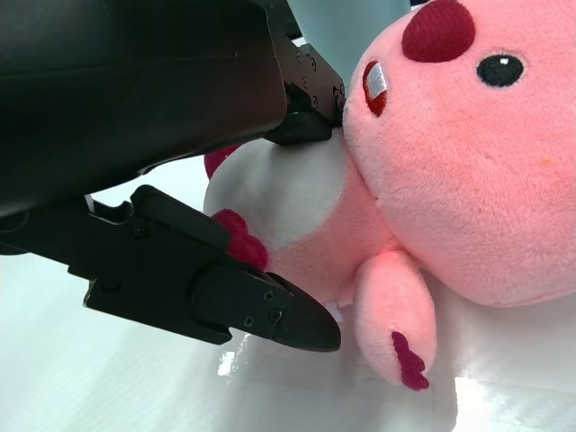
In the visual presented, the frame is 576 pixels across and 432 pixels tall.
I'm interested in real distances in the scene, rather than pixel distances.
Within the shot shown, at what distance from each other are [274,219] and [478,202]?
64 mm

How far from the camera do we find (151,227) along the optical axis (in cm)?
8.3

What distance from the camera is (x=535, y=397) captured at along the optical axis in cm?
11.6

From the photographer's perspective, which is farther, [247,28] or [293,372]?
[293,372]

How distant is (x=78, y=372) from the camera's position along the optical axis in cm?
20.7

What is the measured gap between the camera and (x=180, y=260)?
8.8 cm

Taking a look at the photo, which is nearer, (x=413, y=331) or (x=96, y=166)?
(x=96, y=166)

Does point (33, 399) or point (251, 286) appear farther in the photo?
point (33, 399)

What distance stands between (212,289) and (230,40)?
0.059m

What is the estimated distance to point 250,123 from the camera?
0.083 meters

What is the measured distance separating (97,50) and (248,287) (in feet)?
0.207

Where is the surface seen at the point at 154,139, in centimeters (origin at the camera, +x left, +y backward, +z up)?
(2.6, -6.7, 1.4)

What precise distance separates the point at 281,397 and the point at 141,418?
0.240ft

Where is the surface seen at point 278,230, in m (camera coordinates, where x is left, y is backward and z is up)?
(0.005, -0.124, -0.005)

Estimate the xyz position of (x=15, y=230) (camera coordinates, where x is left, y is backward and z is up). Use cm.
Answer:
(5.4, -6.8, -0.3)

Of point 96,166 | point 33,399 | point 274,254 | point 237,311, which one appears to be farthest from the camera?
point 33,399

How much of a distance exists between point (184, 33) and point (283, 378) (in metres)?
0.138

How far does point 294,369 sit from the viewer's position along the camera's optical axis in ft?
0.512

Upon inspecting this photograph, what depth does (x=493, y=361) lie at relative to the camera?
0.129 m

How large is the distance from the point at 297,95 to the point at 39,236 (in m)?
0.084

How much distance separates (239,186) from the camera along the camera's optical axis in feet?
0.443

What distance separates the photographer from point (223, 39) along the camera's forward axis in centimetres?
7.7

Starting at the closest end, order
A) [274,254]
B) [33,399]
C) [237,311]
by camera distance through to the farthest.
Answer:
[237,311]
[274,254]
[33,399]
